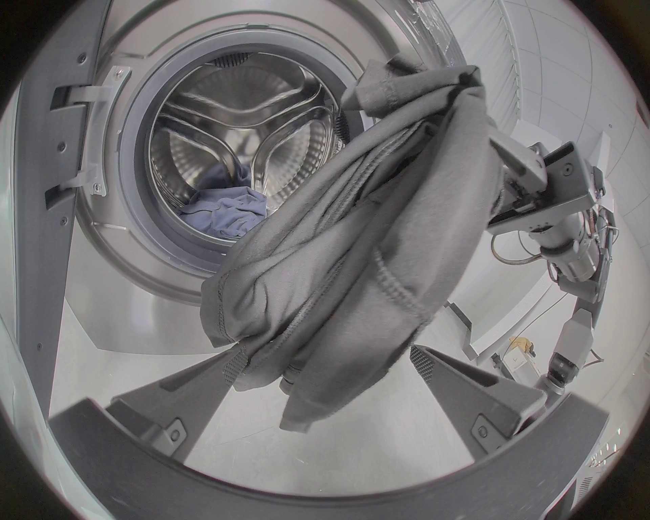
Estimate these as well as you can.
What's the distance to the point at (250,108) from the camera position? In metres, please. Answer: 0.303
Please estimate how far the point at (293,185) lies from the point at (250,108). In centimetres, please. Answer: 25.8
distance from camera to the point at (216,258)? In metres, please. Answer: 0.254
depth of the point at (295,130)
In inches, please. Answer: 15.7
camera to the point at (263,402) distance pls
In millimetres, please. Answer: 357
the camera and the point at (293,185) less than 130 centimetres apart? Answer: Yes.
